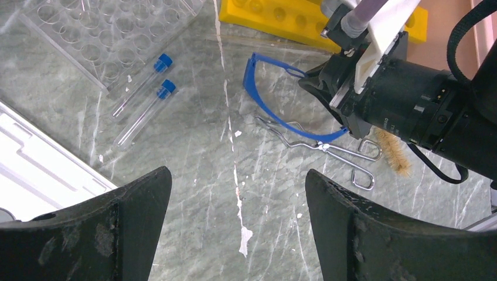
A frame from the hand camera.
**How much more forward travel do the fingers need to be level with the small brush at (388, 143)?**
16.7 centimeters.

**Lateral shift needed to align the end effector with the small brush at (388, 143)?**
Right: 22.4 centimeters.

